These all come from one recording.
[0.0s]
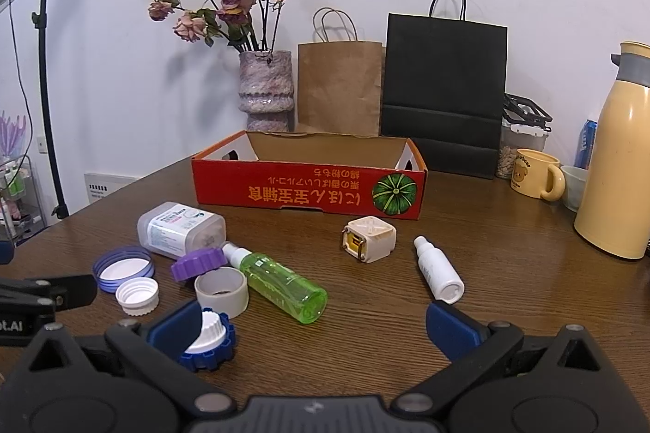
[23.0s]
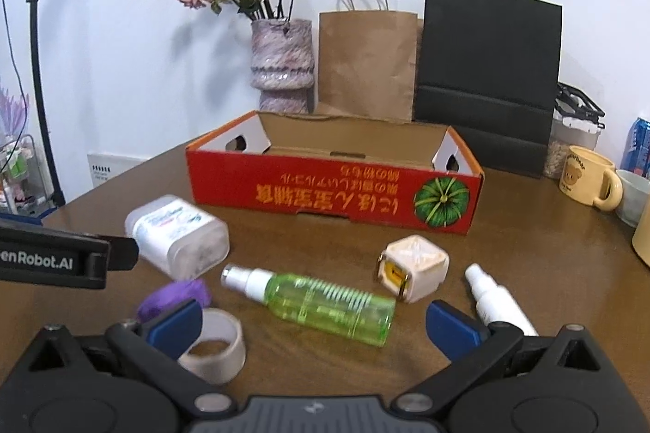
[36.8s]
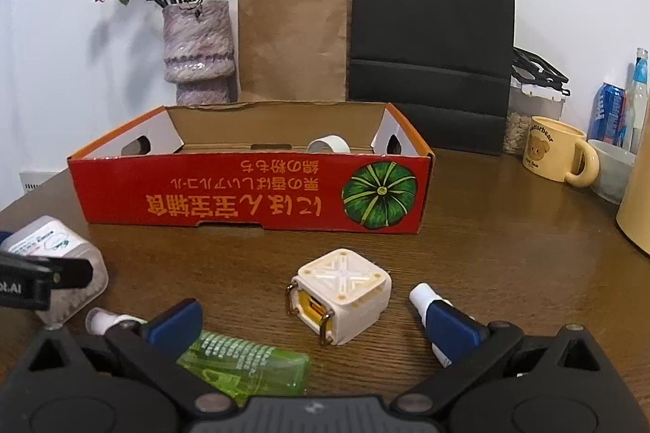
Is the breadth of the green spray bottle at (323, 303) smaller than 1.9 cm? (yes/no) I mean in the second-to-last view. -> no
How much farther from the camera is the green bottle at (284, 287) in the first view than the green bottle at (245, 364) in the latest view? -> 13.6 cm
